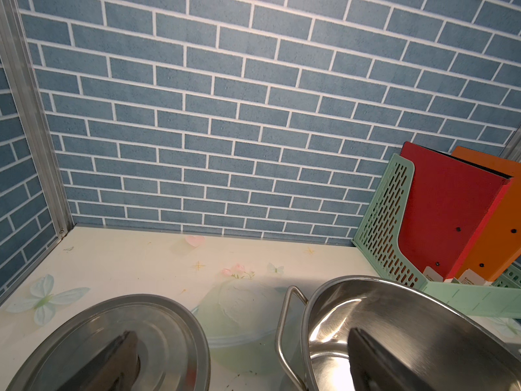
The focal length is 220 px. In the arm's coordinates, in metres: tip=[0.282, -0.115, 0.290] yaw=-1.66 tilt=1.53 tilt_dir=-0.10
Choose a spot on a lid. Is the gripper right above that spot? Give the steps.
Lid: at (172, 346)
Where the gripper would land: below the picture
Gap right in the picture ≈ -0.065 m
Gap up in the picture ≈ 0.156 m
Picture right, in the arm's axes = (cos(yaw), sin(yaw)) = (cos(-1.66), sin(-1.66)) = (-0.089, -0.996)
Picture up, in the arm's axes = (-sin(yaw), cos(yaw)) = (0.996, -0.089)
Move = gap right · picture right + gap up · picture up = -0.065 · (-0.089, -0.996) + 0.156 · (0.996, -0.089) = (0.161, 0.051) m
Goal = tip + move = (0.282, -0.115) + (0.161, 0.051) = (0.443, -0.064) m
Length of the move = √(0.161² + 0.051²) = 0.169 m
Lined up (within 0.02 m)? 0.169 ≥ 0.02, so no
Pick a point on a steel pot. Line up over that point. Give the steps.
Steel pot: at (443, 346)
Where the gripper would land: below the picture
Gap right in the picture ≈ 0.296 m
Gap up in the picture ≈ 0.109 m
Picture right, in the arm's axes = (cos(yaw), sin(yaw)) = (cos(-1.66), sin(-1.66)) = (-0.089, -0.996)
Picture up, in the arm's axes = (-sin(yaw), cos(yaw)) = (0.996, -0.089)
Move = gap right · picture right + gap up · picture up = 0.296 · (-0.089, -0.996) + 0.109 · (0.996, -0.089) = (0.082, -0.305) m
Goal = tip + move = (0.282, -0.115) + (0.082, -0.305) = (0.364, -0.420) m
Length of the move = √(0.082² + (-0.305)²) = 0.316 m
Lined up to begin with (within 0.02 m)? 0.316 ≥ 0.02, so no
